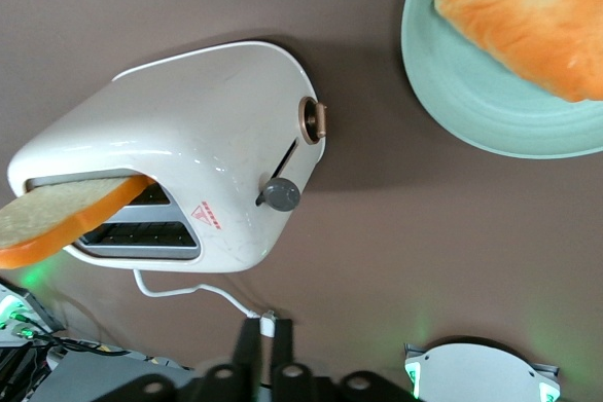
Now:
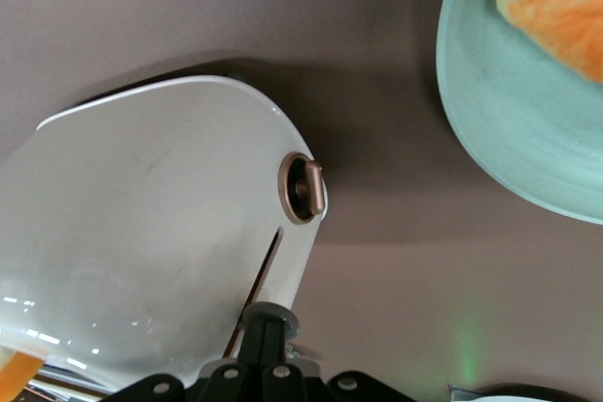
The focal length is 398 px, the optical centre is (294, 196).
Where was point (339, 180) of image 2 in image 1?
[333, 135]
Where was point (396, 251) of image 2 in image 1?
[370, 197]
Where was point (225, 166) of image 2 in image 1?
[270, 88]
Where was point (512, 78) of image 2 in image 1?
[446, 55]
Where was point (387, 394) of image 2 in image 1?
on the gripper
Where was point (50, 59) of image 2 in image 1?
[138, 28]
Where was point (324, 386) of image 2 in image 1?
on the gripper
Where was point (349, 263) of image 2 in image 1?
[333, 211]
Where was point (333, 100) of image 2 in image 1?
[336, 68]
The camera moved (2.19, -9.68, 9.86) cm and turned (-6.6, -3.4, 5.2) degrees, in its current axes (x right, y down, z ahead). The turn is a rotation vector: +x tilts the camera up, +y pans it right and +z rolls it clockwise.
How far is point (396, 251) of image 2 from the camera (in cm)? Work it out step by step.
Same point in image 1: (370, 197)
Lens distortion: small
Without the rotation = (370, 197) rotated by (6.6, 3.4, -5.2) degrees = (393, 143)
Shift in y = 143 - 251 = -108 px
Pixels from centre = 143 - 196 = -53 px
Depth = (focal length * move down - pixels from centre * move ahead) / shift = (398 * (-9.68) - (-53) * 9.86) / (-108) = (-3852.64 - (-522.58)) / (-108) = -3330.06 / (-108) = 30.8 cm
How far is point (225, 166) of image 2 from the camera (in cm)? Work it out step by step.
Same point in image 1: (270, 88)
Lens distortion: small
Without the rotation = (270, 88) rotated by (6.6, 3.4, -5.2) degrees = (281, 39)
Shift in y = 39 - 166 = -127 px
Pixels from centre = 39 - 196 = -157 px
Depth = (focal length * move down - pixels from centre * move ahead) / shift = (398 * (-9.68) - (-157) * 9.86) / (-127) = (-3852.64 - (-1548.02)) / (-127) = -2304.62 / (-127) = 18.1 cm
